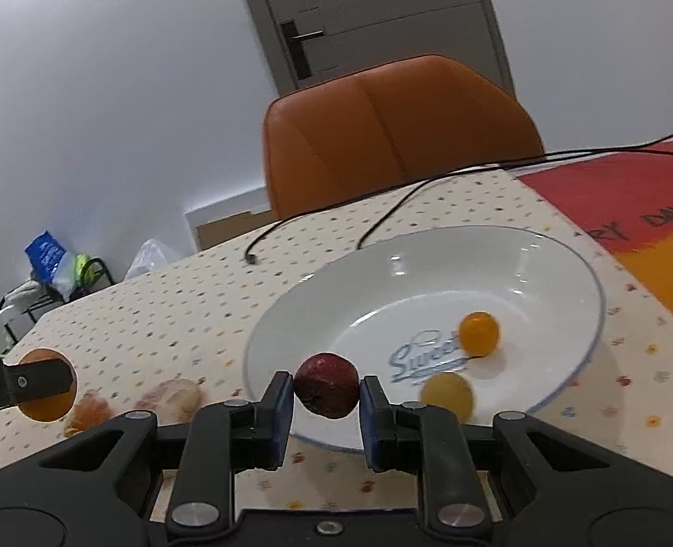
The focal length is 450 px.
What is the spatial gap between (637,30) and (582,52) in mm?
286

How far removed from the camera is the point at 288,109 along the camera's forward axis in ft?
2.140

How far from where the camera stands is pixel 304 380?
13.0 centimetres

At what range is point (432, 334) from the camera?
27.7 centimetres

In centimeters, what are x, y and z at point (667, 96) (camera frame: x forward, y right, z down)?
(71.6, 69.8, -37.4)

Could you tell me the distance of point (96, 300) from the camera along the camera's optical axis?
1.850 feet

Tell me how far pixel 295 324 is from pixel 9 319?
2.049 meters

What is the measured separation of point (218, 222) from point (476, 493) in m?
1.753

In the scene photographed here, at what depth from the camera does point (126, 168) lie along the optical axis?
1.675 m

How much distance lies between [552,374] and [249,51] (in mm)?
1632

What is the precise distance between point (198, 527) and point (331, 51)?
1683mm

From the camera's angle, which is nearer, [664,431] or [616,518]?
[616,518]

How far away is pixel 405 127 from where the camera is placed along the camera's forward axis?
711 millimetres

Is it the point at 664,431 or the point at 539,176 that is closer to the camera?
the point at 664,431

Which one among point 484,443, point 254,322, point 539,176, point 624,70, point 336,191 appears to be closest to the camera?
point 484,443

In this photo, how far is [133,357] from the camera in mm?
380

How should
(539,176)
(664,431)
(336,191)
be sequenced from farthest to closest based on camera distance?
(336,191) > (539,176) > (664,431)

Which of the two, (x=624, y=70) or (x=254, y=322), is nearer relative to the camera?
(x=254, y=322)

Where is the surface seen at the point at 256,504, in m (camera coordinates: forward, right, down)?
(0.202, -0.039, 0.114)

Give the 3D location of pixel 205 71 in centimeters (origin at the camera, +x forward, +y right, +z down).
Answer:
(153.5, -48.7, -75.7)

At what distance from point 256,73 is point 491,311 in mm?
1536

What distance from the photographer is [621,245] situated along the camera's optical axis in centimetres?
30.5

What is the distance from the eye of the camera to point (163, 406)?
10.84 inches
